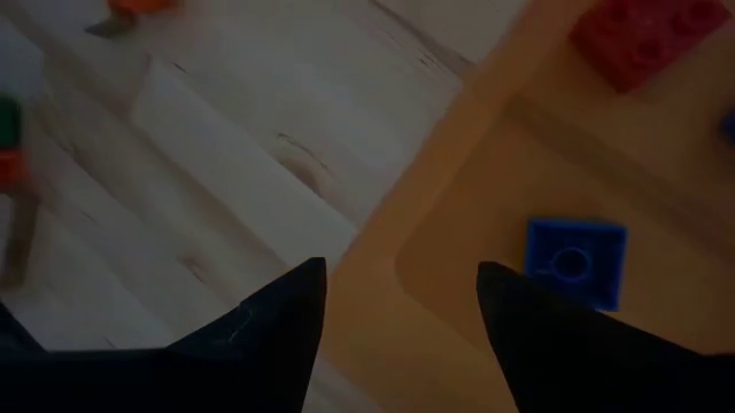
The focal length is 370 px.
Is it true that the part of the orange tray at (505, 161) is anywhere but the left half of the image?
yes
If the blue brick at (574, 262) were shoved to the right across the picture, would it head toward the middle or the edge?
the edge
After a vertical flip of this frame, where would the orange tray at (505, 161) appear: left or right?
right
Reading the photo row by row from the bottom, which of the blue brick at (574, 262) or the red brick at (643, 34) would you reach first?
the blue brick
